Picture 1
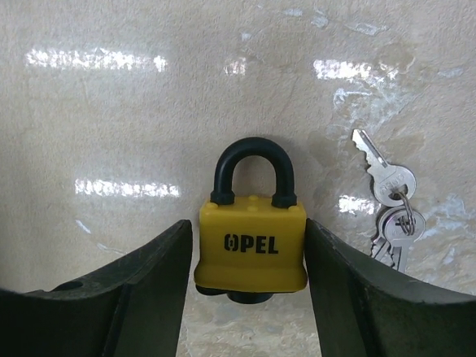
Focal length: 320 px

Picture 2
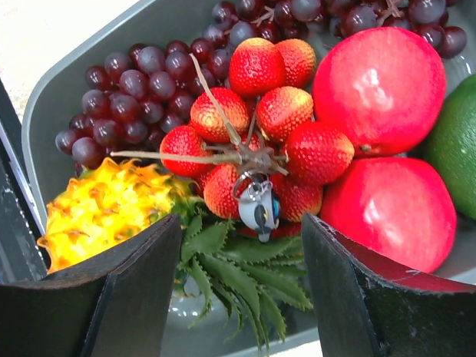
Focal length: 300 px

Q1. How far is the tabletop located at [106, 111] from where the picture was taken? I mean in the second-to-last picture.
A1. 14.7 centimeters

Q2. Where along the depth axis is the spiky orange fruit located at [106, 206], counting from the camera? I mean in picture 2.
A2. 18.9 centimeters

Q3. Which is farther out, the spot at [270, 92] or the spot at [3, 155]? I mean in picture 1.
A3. the spot at [3, 155]

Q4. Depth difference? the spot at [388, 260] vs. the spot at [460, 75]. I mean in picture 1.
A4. 2.7 centimeters

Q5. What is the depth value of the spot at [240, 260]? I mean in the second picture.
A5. 18.5 centimeters

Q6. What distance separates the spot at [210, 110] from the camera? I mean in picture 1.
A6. 14.2 centimeters

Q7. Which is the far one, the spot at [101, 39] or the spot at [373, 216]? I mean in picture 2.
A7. the spot at [101, 39]

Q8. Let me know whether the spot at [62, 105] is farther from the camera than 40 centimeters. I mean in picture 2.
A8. no

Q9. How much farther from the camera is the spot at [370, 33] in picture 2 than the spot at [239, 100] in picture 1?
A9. 3.1 centimeters

